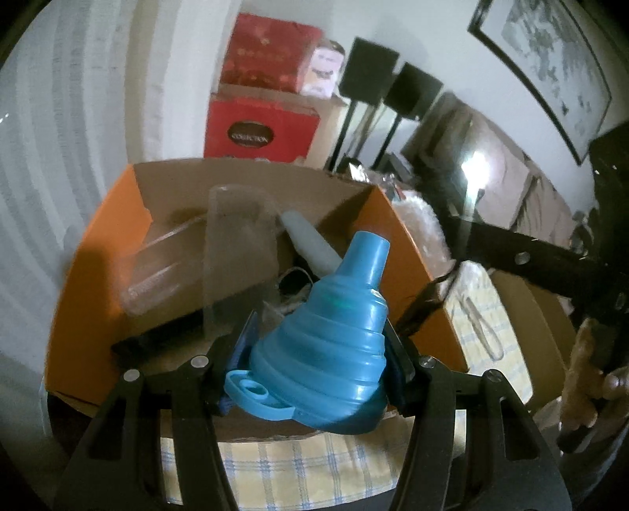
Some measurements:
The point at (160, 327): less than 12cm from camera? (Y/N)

N

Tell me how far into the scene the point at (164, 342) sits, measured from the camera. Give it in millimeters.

I'd estimate 169mm.

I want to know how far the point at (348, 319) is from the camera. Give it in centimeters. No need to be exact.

The point at (348, 319) sits about 8cm away.

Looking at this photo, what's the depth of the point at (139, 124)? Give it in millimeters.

The camera is 211mm from the point at (139, 124).

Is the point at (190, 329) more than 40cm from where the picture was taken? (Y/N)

N

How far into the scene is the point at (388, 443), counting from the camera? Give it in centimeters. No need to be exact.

17cm.

